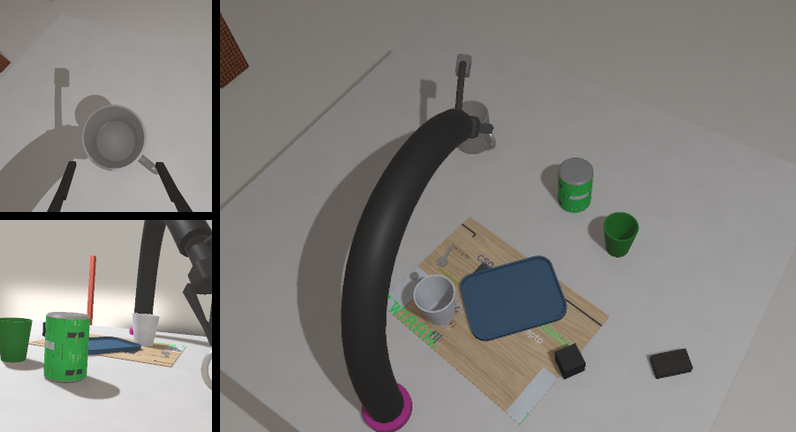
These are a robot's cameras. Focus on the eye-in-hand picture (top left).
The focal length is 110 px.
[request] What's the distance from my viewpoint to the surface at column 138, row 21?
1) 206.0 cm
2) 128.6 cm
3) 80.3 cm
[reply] 2) 128.6 cm
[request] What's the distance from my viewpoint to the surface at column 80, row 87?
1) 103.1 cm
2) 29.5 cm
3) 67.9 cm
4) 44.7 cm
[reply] 2) 29.5 cm
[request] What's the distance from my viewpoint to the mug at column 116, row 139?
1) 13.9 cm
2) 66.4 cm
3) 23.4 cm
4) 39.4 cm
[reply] 3) 23.4 cm
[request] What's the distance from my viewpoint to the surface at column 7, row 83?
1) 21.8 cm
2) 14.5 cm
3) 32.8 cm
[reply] 3) 32.8 cm
